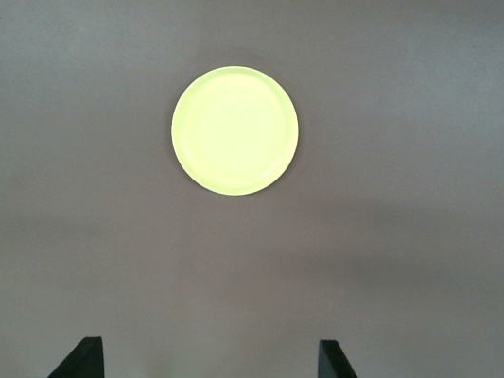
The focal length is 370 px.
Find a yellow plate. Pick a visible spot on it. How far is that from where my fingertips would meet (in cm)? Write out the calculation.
Where the fingertips would meet: pixel (214, 349), depth: about 16.4 cm
Yellow plate: pixel (234, 117), depth: about 54.2 cm
Ahead = object depth - fingertip depth = 54.2 - 16.4 = 37.8 cm
Right of the fingertips: about 0.5 cm
Down from the fingertips: about -20.5 cm
Straight-line distance = sqrt(ahead^2 + right^2 + down^2) = sqrt(37.8^2 + 0.5^2 + (-20.5)^2) = 43.0 cm
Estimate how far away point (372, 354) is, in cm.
66.0
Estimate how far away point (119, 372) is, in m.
0.68
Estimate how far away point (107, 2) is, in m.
0.50
